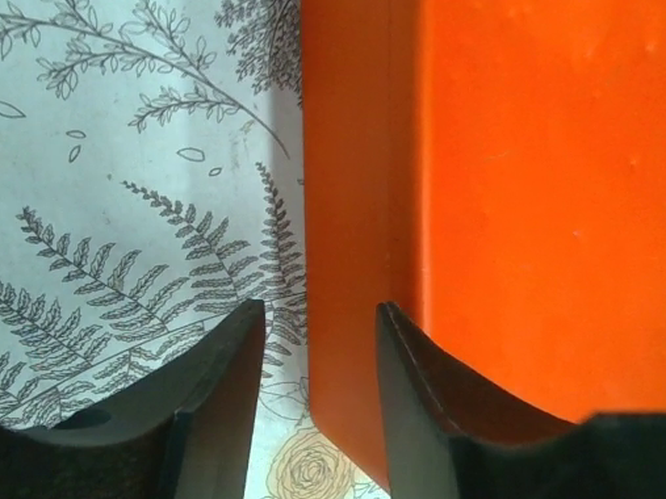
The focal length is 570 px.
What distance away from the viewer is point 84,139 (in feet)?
0.523

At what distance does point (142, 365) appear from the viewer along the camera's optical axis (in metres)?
0.178

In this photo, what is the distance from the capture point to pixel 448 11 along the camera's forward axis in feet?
0.459

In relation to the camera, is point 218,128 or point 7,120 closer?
point 7,120

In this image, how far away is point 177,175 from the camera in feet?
0.572

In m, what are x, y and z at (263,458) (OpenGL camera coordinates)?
(-0.025, -0.076, -0.206)

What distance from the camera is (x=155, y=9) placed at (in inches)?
6.42

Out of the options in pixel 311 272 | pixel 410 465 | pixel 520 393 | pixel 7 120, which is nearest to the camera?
pixel 410 465

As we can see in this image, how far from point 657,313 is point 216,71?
0.176 metres

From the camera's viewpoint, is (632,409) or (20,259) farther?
(632,409)

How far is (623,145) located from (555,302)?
57mm

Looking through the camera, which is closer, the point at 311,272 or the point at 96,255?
the point at 96,255

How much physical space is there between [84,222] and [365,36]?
0.096m

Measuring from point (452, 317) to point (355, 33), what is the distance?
3.25 inches

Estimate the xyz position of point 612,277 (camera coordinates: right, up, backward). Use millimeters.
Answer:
(94, -9, -190)

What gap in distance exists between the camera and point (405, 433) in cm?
9.5

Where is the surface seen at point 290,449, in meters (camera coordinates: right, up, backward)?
(-0.016, -0.075, -0.211)

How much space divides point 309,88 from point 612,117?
0.097 meters

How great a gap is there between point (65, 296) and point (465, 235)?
11.6 centimetres

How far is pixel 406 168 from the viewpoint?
0.476ft

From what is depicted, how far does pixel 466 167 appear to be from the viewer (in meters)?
0.152

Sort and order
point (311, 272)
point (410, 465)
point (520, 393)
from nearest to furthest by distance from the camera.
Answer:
point (410, 465), point (520, 393), point (311, 272)

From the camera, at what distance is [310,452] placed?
0.216m
